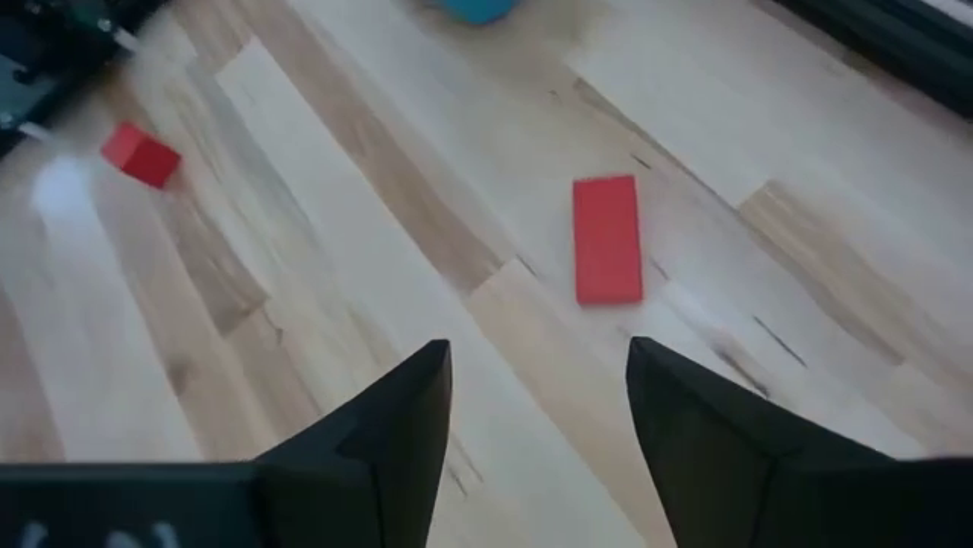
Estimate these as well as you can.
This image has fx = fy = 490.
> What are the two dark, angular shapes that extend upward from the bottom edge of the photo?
The fingers of a gripper
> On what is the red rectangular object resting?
It is resting on a wooden surface.
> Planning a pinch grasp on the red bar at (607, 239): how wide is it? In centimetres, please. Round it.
3 centimetres
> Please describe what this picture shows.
A wooden surface is seen past a dark two-fingered gripper, with a few brightly coloured objects lying on it and dark equipment at the edges.
